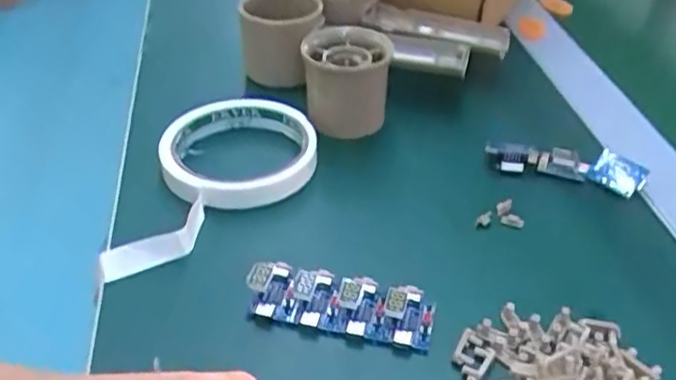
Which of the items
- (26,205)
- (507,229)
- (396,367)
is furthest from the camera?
(26,205)

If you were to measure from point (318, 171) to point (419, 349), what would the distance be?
15.1cm

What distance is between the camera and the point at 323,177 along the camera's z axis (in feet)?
1.388

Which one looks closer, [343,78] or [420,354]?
[420,354]

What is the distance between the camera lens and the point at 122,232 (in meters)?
0.747

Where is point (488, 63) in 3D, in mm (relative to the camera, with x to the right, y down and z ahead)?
(98, -83, 446)

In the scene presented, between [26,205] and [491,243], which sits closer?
[491,243]

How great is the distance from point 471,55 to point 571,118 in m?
0.089

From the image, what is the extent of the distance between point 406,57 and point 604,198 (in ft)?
0.487

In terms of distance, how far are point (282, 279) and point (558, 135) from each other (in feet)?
0.645

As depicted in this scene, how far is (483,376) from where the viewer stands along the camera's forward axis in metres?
0.292

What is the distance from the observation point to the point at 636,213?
37.7 cm

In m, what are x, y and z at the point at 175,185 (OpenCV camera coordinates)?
(-0.091, -0.002, 0.381)

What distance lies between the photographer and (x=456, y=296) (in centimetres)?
41.9

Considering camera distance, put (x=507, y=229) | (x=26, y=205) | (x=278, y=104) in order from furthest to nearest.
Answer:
1. (x=26, y=205)
2. (x=278, y=104)
3. (x=507, y=229)

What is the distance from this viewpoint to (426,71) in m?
0.445

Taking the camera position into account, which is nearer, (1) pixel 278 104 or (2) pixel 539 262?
(2) pixel 539 262

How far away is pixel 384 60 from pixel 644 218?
17.4cm

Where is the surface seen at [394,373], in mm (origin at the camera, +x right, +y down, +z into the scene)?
(25, 82, 302)

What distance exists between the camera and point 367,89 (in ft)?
1.387

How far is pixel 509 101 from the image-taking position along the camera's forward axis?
1.396 ft

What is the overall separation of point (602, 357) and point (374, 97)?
0.211 meters

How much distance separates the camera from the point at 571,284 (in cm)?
37.4
